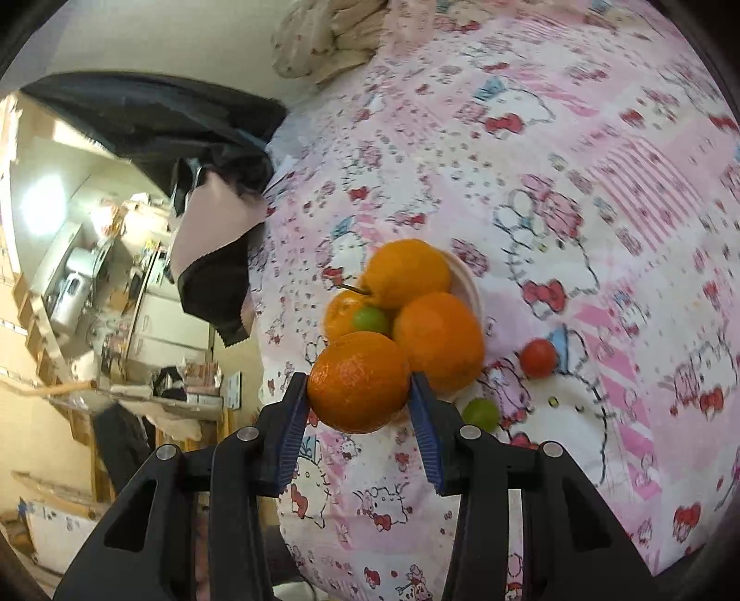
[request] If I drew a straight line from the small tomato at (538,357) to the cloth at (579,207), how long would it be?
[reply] approx 14.5 cm
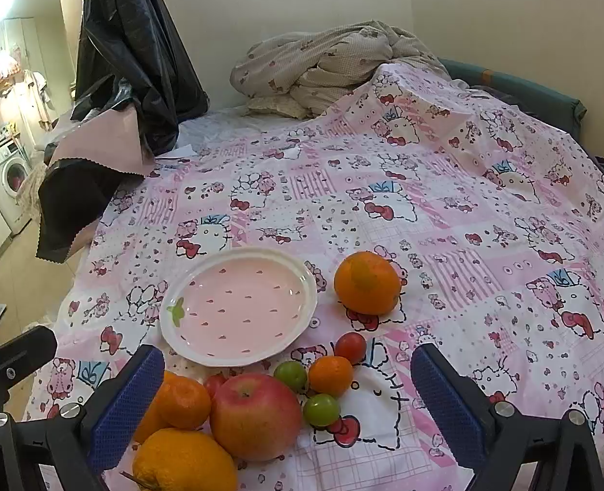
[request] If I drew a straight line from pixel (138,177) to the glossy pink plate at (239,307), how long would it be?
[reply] approx 51.9 cm
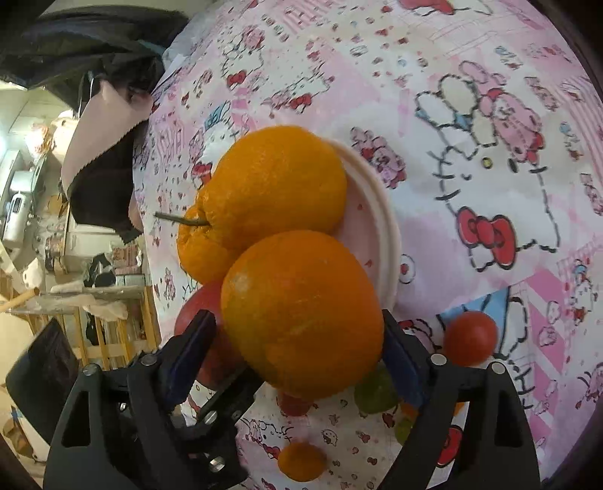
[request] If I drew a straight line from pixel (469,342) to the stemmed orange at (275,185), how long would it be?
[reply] approx 12.6 cm
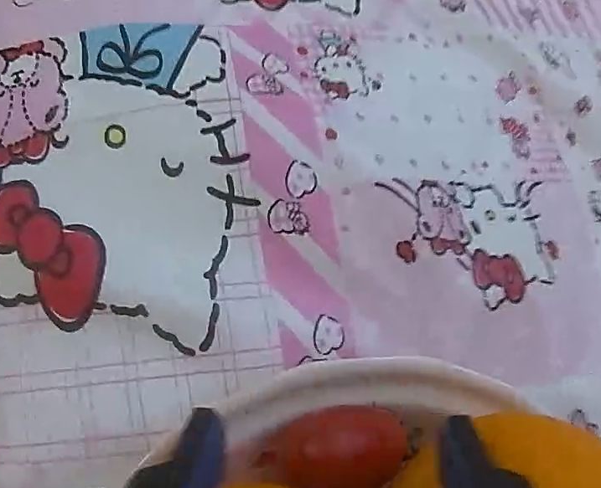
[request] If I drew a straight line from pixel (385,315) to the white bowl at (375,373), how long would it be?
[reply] approx 2.9 cm
